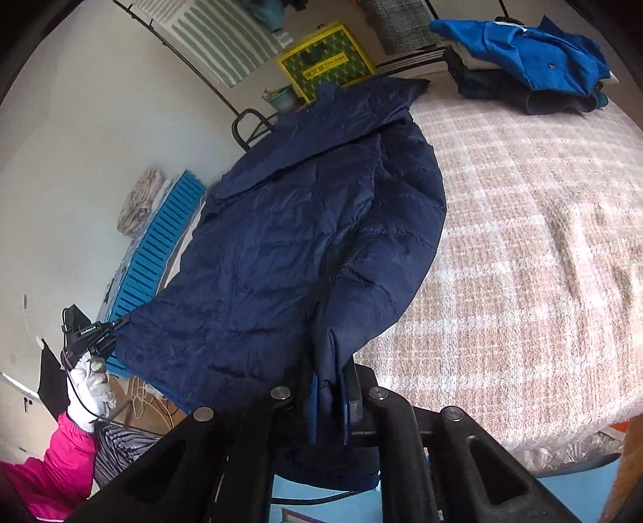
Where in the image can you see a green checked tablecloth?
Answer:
No green checked tablecloth visible.
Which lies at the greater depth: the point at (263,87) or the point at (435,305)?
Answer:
point at (263,87)
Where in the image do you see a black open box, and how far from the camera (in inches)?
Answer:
Not found.
